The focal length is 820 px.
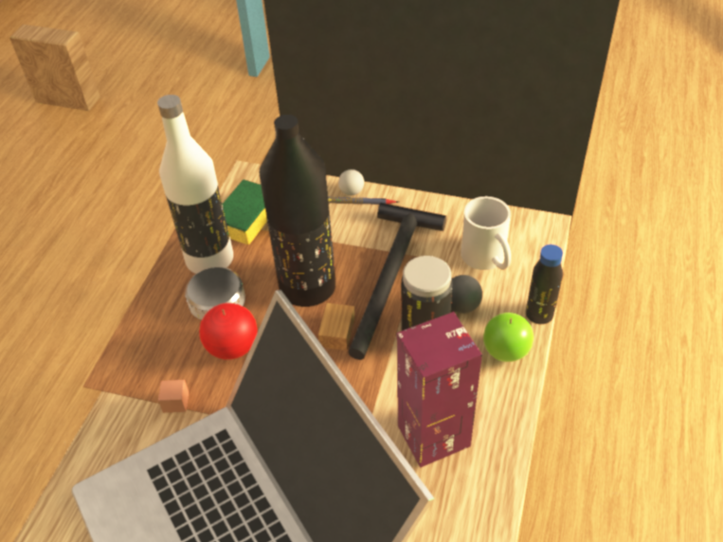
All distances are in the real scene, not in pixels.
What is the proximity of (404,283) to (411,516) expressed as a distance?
0.35 meters

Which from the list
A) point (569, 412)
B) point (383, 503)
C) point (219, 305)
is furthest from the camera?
point (569, 412)

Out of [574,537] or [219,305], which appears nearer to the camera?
[219,305]

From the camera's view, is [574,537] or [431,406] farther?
[574,537]

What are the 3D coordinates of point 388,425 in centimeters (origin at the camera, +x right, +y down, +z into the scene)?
(3.6, 20.6, 108.2)

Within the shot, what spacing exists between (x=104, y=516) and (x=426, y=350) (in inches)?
17.66

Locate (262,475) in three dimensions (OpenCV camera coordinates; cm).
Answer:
(-12.4, 25.7, 102.6)

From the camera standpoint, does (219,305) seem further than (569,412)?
No

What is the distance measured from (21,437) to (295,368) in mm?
1265

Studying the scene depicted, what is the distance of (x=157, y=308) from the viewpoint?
123.1 centimetres

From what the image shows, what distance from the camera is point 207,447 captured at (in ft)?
3.46

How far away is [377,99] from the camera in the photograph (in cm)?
155.9

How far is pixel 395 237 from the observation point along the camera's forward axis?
1284mm

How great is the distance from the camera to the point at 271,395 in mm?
1013

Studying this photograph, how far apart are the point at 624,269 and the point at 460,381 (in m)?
1.46

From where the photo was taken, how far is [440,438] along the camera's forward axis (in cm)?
100.4

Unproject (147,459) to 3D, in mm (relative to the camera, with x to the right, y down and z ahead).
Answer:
(-275, 241, 1048)

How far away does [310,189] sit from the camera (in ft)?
3.47

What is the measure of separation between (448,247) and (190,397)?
461 mm

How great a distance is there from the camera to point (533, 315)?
3.857ft

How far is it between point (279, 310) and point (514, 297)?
1.312 feet

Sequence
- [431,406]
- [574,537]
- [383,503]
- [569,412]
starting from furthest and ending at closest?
[569,412] → [574,537] → [431,406] → [383,503]

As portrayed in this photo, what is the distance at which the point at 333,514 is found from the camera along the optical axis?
92.6 cm
